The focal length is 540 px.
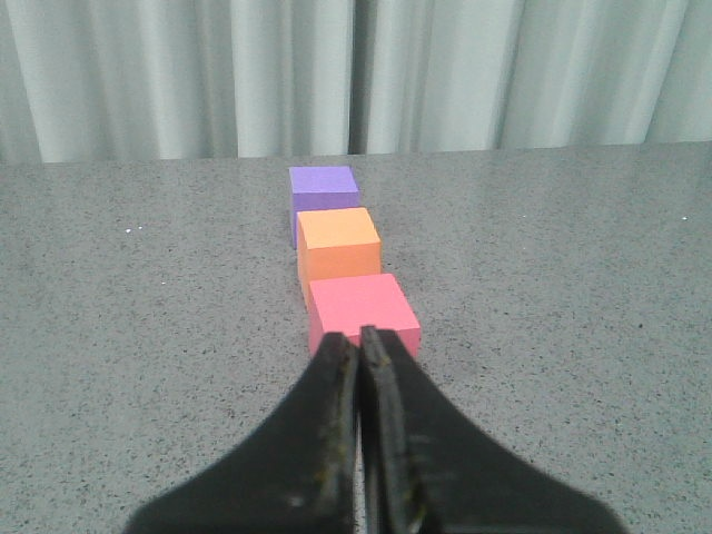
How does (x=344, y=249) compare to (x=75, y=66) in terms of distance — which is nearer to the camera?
(x=344, y=249)

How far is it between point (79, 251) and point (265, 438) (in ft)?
1.597

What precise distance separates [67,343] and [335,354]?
1.171 ft

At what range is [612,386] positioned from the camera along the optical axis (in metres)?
0.384

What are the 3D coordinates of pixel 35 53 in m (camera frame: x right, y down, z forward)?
(-0.353, -0.206, 0.603)

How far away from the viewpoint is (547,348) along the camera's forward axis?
416mm

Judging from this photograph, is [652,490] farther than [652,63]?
No

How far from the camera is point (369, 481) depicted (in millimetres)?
102

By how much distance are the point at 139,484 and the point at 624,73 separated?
786 millimetres

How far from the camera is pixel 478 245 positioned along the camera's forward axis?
1.780 ft

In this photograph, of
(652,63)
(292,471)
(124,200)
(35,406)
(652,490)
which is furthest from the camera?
(652,63)

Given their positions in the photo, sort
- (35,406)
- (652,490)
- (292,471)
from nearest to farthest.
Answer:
(292,471), (652,490), (35,406)

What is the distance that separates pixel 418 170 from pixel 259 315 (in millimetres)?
340

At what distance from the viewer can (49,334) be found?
15.86 inches

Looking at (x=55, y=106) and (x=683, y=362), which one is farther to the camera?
(x=55, y=106)

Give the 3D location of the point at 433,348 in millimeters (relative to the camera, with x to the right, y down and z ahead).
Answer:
(57, 80, 409)

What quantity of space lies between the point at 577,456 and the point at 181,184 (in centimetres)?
48.7

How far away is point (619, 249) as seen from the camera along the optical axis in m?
0.548

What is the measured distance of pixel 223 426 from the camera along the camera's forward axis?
338mm

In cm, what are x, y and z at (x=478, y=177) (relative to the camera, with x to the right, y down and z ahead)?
(15.3, -8.2, 68.7)

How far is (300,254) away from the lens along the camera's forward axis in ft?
1.488

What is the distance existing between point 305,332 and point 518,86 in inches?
20.86

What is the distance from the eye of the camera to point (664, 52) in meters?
0.757
